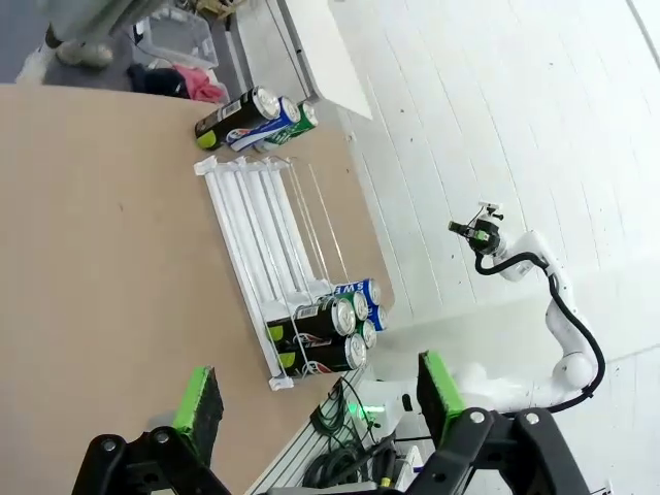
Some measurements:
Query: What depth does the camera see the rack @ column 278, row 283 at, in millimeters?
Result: 650 mm
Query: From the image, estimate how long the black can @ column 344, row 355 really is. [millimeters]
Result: 136 mm
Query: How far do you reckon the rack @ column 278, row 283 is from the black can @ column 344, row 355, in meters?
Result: 0.191 m
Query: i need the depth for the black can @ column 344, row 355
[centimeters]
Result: 52.6 cm
